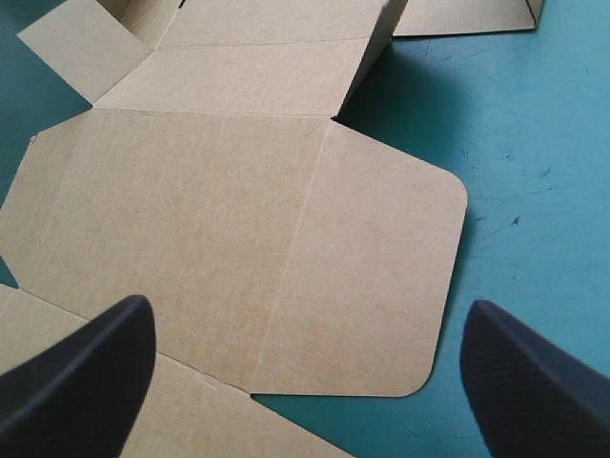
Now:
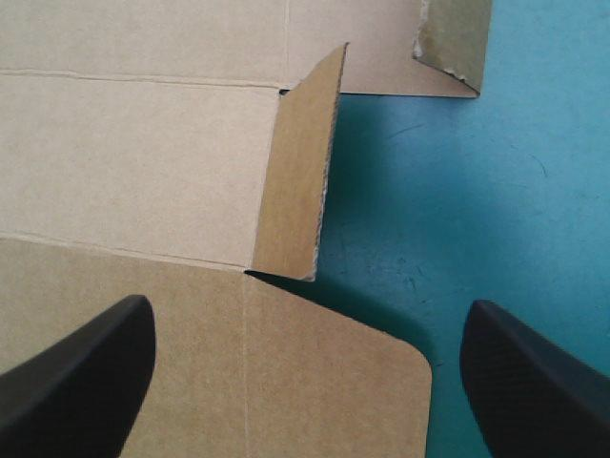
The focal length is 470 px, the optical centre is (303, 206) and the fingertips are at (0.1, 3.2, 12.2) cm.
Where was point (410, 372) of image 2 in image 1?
[446, 195]
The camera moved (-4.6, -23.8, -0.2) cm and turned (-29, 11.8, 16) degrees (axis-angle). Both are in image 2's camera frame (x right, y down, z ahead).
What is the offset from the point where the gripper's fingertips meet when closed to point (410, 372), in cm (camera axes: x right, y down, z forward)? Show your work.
Match in image 1: (446, 195)
Lens distortion: small
Without the rotation = (446, 195) rotated by (29, -11.8, -16) degrees = (314, -94)
Shift in y = -94 - 372 = -466 px
Pixels from centre = -94 - 206 = -300 px
Depth = (focal length · move down - pixels from centre · move ahead) / shift = (470 · (-23.8) - (-300) · (-0.2)) / (-466) = (-11186 - 60) / (-466) = -11246 / (-466) = 24.1 cm
Right of the camera = (x - centre x) · depth / focal length = (410 - 303) · 24.1 / 470 = 5.5 cm
Down from the camera = (y - centre y) · depth / focal length = (372 - 206) · 24.1 / 470 = 8.5 cm
Offset = (right, down, depth) - fingertips = (5.5, 8.5, 24.1) - (0.1, 3.2, 12.2) = (5.4, 5.3, 11.9) cm
Between the fingers? no
